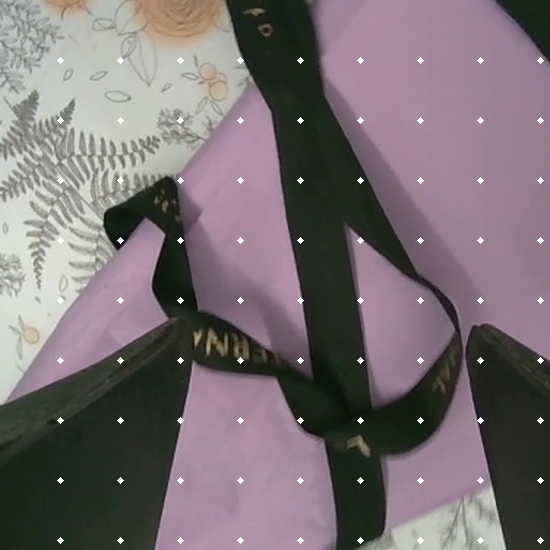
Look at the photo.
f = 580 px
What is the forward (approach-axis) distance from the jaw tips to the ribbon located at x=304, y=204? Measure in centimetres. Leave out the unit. 10
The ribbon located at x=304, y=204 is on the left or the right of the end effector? left
